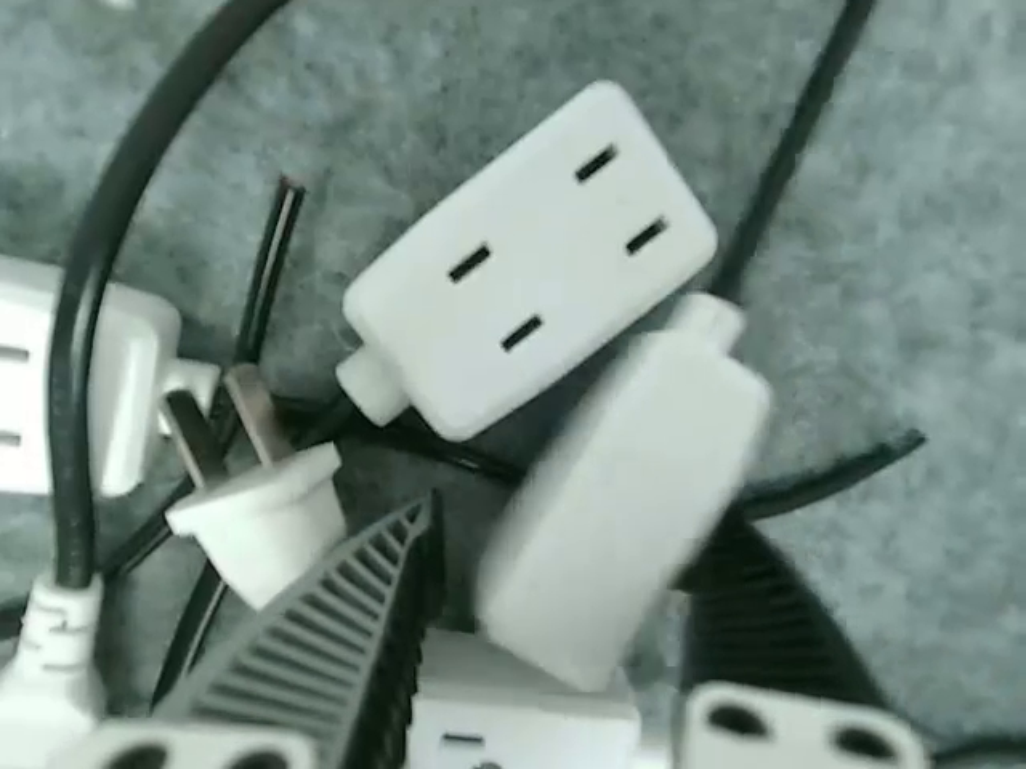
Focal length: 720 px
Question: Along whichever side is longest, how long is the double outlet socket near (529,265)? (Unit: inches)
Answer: roughly 2.2 inches

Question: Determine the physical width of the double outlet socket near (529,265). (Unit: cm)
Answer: roughly 2.9 centimetres

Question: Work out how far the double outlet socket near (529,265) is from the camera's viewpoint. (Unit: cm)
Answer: roughly 10.0 centimetres

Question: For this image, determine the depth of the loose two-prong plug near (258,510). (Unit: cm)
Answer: roughly 10.1 centimetres

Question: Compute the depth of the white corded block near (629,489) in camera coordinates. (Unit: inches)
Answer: roughly 4.0 inches

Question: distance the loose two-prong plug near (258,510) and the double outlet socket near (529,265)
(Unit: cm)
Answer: roughly 5.1 centimetres

